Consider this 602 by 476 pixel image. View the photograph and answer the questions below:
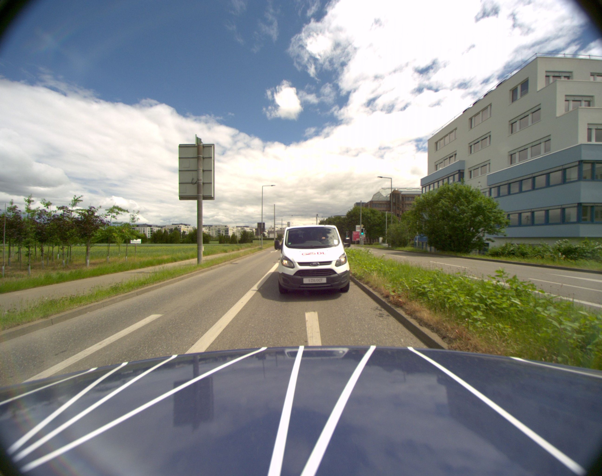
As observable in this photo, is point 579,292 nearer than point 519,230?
Yes

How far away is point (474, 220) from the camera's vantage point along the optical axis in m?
16.2

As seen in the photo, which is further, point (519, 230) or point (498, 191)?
point (498, 191)

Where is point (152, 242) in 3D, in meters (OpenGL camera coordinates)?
(-49.74, -0.77, -70.01)

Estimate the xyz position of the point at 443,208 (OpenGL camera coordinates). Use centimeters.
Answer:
(1131, 253, -1695)

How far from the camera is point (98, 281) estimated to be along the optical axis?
11511 mm

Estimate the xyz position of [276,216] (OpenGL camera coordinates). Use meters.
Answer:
(-7.24, 6.59, -58.33)

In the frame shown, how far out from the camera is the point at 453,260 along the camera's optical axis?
48.0 ft

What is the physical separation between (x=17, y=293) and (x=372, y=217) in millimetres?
73581

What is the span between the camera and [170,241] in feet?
232

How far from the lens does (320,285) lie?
501cm

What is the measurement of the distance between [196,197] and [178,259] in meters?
11.7

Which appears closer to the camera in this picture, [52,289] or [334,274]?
[334,274]

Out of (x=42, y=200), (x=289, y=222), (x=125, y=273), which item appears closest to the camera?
(x=125, y=273)

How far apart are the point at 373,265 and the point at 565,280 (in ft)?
22.3

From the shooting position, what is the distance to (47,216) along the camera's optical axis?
17.0 m

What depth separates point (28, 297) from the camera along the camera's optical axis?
8.37m

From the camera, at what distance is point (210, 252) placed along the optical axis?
1159 inches

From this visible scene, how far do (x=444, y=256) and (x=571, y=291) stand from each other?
11.3 m

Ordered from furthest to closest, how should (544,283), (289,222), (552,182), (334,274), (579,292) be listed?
(289,222) → (552,182) → (544,283) → (579,292) → (334,274)

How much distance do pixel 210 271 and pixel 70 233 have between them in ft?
61.9

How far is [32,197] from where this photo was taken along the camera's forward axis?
763 inches

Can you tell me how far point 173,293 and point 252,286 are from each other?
8.21 feet
